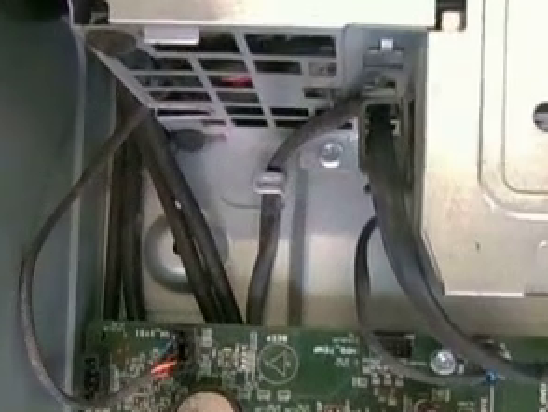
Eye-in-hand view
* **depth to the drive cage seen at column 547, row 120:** 5.7 inches
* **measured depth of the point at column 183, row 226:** 9.5 inches
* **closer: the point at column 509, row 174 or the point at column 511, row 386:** The point at column 509, row 174
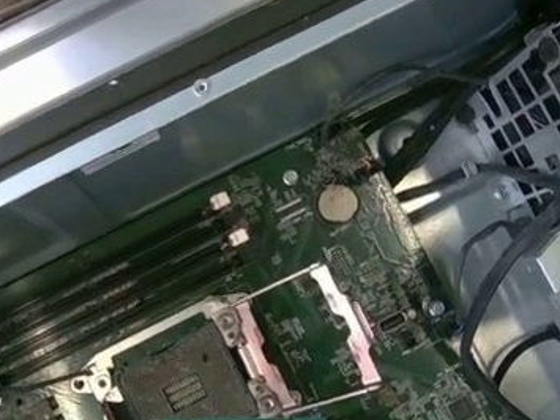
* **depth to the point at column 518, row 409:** 13.3 inches
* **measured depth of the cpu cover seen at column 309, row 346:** 12.6 inches
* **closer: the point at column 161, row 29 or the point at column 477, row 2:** The point at column 477, row 2
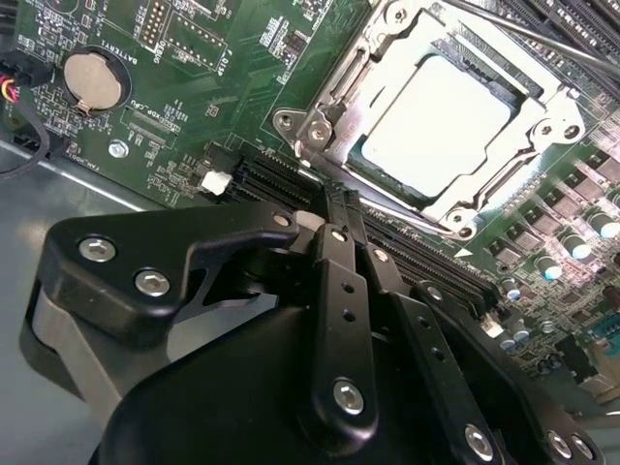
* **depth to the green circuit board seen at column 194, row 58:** 5.3 inches
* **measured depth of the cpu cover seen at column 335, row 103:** 5.4 inches
